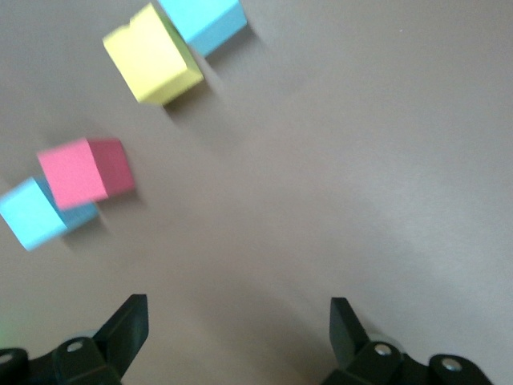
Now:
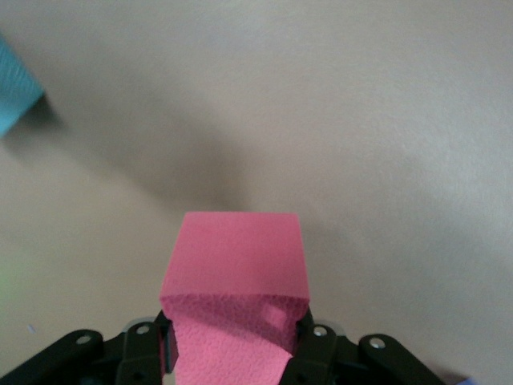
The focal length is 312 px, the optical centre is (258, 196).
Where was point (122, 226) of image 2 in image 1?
hidden
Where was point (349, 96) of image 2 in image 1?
[280, 233]
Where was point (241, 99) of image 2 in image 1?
[219, 229]
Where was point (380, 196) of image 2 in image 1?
[300, 289]
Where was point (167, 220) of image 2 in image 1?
[166, 296]
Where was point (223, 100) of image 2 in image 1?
[208, 229]
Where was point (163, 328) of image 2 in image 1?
on the gripper
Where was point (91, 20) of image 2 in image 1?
[134, 179]
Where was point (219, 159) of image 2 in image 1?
[203, 261]
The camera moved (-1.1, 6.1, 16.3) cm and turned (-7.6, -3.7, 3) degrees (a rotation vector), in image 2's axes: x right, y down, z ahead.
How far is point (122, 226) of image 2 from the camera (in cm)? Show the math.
Match in image 1: hidden, so can't triangulate
Depth by eye ≈ 27.8 cm
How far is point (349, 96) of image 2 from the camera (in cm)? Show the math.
Match in image 1: (280, 233)
Lens distortion: small
With the camera's turn undone = (280, 233) rotated by (7.6, 3.7, -3) degrees = (301, 190)
Disparity in y = 190 - 96 = 94 px
Pixels from centre = 190 - 196 = -6 px
Depth = (focal length * move down - pixels from centre * move ahead) / disparity = (312 * 6.1 - (-6) * 16.3) / 94 = (1903.2 - (-97.8)) / 94 = 2001 / 94 = 21.3 cm
